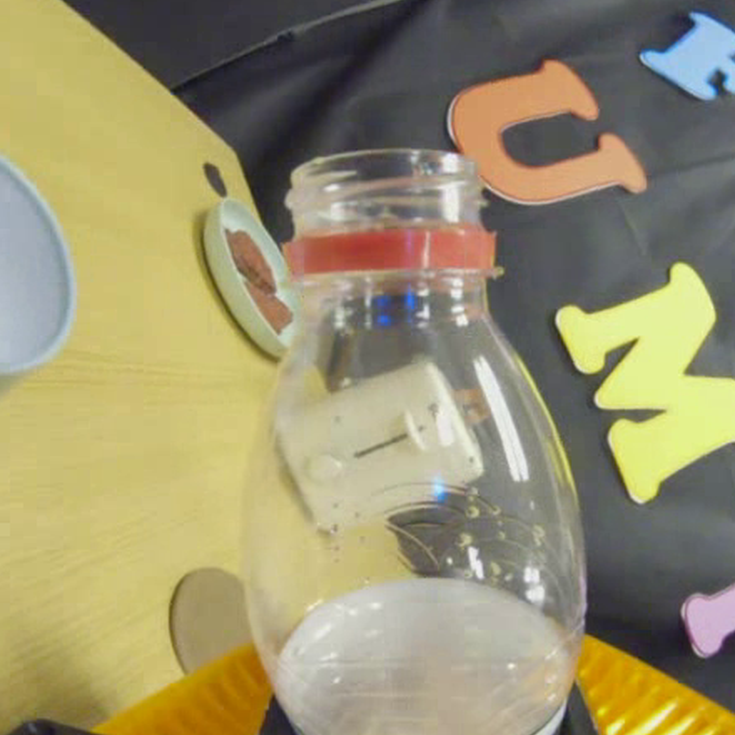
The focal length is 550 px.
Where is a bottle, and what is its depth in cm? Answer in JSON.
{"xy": [415, 517], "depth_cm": 8.5}
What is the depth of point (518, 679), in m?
0.087
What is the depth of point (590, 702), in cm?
10.0
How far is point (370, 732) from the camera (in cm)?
8.8
